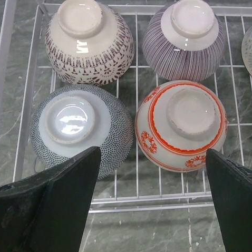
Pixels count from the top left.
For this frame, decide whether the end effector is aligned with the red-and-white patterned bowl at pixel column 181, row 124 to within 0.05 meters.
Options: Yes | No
Yes

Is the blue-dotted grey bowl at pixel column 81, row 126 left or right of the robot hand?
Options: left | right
left

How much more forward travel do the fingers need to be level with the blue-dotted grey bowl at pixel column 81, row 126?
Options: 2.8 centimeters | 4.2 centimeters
4.2 centimeters

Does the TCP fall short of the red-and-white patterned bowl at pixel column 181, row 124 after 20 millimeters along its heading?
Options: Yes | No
Yes

